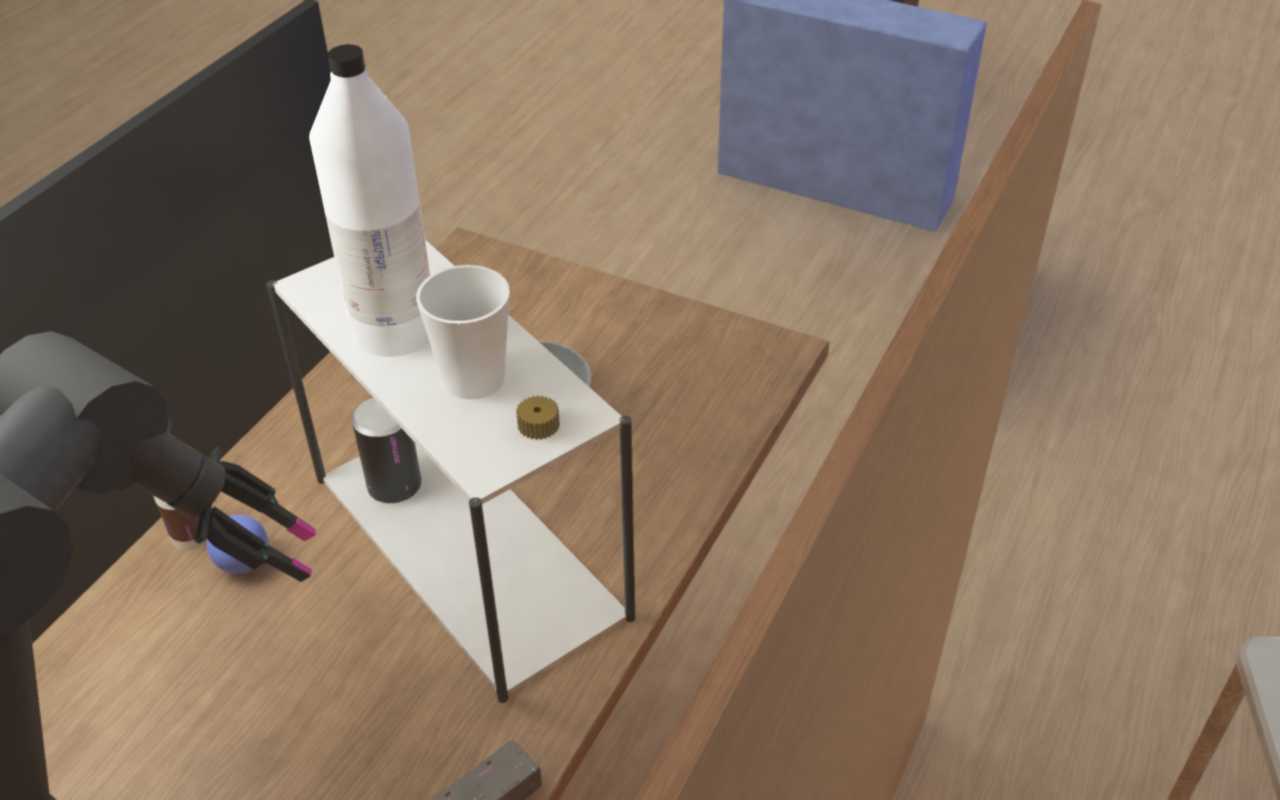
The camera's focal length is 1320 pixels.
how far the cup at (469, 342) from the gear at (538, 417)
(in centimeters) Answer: About 9 centimeters
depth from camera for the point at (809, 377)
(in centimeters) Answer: About 176 centimeters
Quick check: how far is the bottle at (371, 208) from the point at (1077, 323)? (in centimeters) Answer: About 218 centimeters
